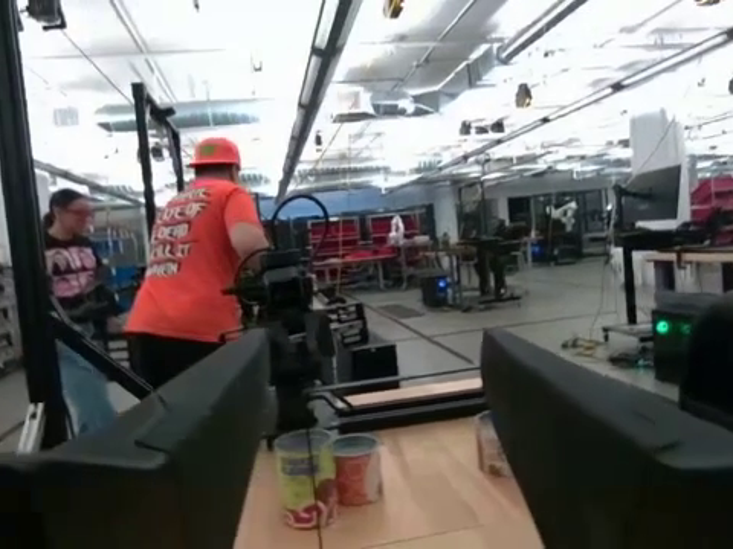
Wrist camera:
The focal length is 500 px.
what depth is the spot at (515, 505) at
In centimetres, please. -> Somewhere near 51.8 cm.
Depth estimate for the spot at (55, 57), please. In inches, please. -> Somewhere near 148.9 in.
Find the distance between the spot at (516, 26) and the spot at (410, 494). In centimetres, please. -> Roughly 441.1 cm in a straight line.
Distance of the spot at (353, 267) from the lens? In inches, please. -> About 218.5 in from the camera.
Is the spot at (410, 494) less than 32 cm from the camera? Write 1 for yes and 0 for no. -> 0
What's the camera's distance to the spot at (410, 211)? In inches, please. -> Maybe 216.8 in.
